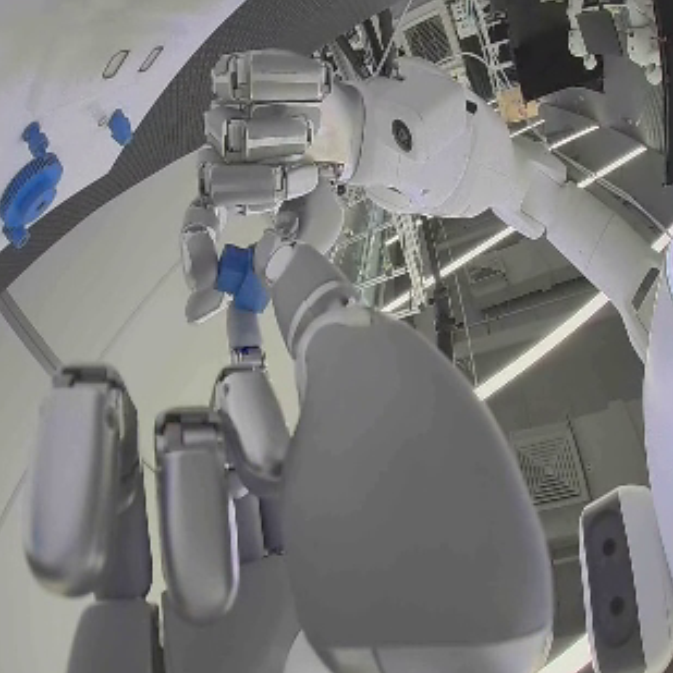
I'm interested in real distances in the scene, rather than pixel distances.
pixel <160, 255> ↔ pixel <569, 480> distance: 2734 millimeters
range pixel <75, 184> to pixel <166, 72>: 148 millimeters
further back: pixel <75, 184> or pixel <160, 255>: Pixel <160, 255>
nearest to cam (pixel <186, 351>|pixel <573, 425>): Pixel <186, 351>
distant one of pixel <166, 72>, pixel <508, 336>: Pixel <508, 336>
